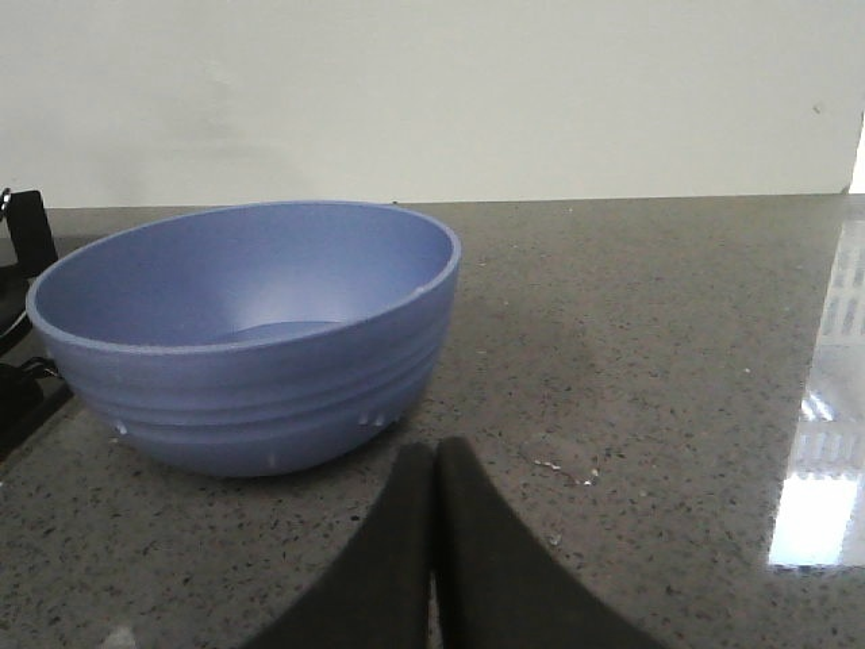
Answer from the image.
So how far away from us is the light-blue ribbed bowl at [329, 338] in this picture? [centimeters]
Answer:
The light-blue ribbed bowl at [329, 338] sits about 18.3cm away.
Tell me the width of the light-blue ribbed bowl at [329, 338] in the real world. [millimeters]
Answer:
Somewhere near 119mm.
